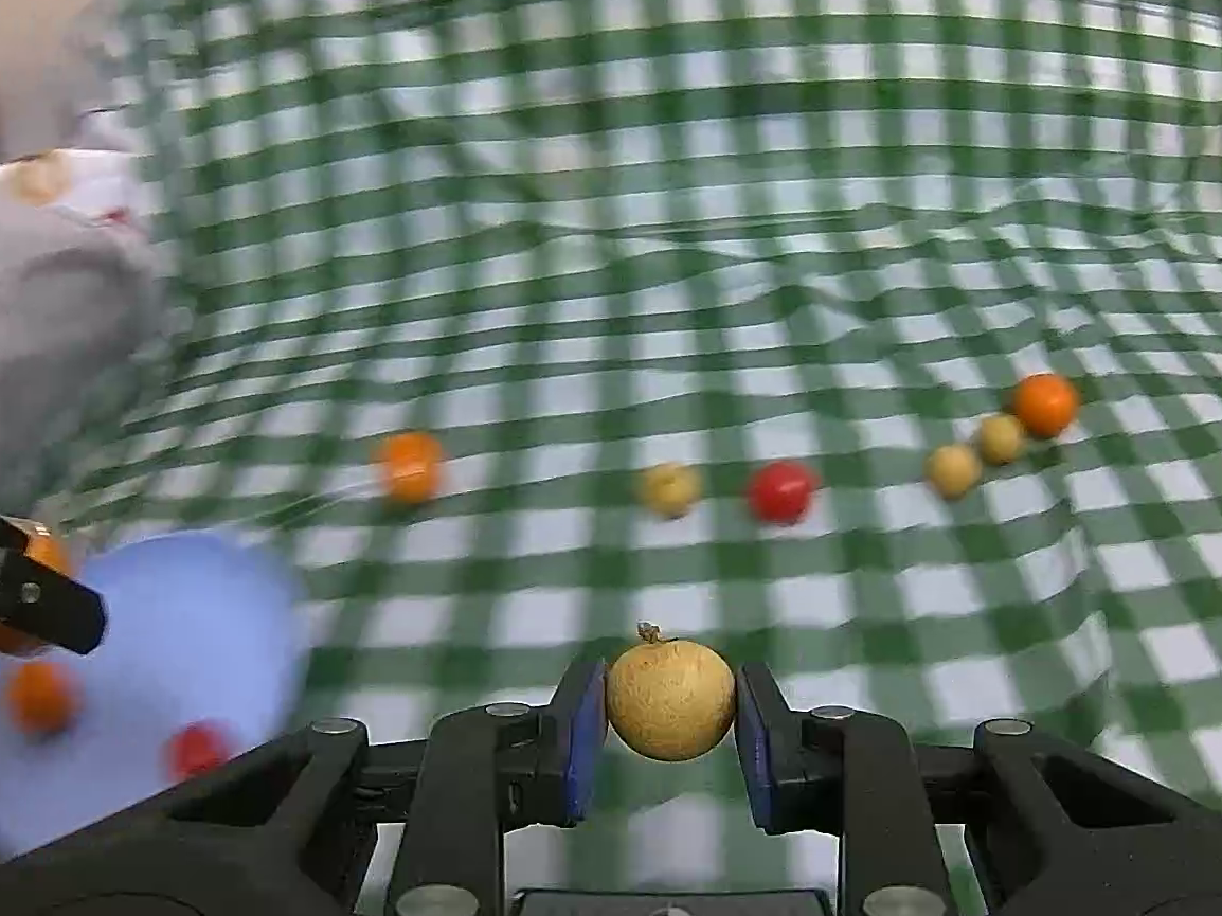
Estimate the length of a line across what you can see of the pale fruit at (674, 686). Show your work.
Physical size ≈ 2.2 cm
Edges: (646, 756), (693, 642)
Size in pixels = √((693 - 646)² + (756 - 642)²) = 123 px
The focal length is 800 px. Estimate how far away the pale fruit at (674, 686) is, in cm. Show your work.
Distance from the camera = focal length · physical size / size in pixels = 800 · 2.2 / 123 = 14.3 cm
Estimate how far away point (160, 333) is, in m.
0.553
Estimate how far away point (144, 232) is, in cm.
53.1
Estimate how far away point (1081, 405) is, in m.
0.433
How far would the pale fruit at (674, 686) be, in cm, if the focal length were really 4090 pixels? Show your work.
Distance from the camera = focal length · physical size / size in pixels = 4090 · 2.2 / 123 = 73.2 cm
